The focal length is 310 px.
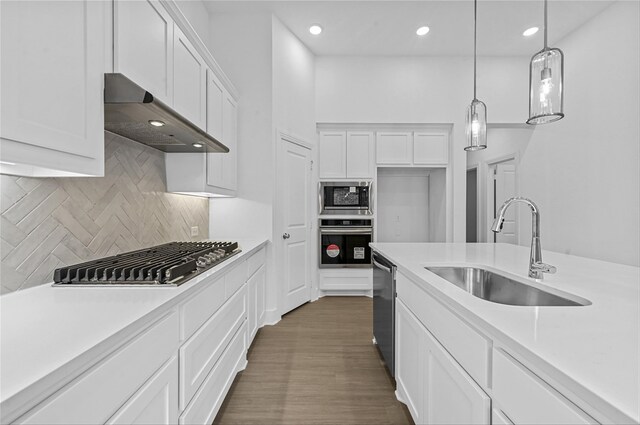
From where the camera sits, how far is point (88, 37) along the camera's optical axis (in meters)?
1.13

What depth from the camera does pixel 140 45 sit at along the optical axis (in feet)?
4.83

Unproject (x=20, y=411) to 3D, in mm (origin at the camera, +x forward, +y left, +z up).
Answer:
(547, 533, -354)

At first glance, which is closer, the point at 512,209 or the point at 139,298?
the point at 139,298

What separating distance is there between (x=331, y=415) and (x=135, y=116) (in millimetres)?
1946

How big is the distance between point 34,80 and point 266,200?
2432 mm

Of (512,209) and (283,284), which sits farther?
(512,209)

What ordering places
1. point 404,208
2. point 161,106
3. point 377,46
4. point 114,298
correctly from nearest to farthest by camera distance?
point 114,298 < point 161,106 < point 377,46 < point 404,208

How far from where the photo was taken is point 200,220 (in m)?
3.08

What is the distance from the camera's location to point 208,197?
3.24 metres

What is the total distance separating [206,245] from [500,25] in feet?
13.4

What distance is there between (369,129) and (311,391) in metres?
3.40

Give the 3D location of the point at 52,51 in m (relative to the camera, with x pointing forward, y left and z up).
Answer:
(0.97, 0.84, 0.51)

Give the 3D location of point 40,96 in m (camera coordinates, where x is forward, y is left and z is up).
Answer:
(0.93, 0.84, 0.35)

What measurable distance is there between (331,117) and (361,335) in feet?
9.27

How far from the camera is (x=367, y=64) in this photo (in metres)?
4.32

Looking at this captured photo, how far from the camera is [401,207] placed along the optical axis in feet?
15.9

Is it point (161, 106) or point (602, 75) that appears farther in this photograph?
point (602, 75)

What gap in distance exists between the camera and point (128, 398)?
0.87 metres

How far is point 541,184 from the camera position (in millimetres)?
4258

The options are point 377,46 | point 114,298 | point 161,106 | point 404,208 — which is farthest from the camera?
point 404,208

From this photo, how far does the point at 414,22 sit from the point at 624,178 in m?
2.76

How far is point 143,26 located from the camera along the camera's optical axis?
150 centimetres
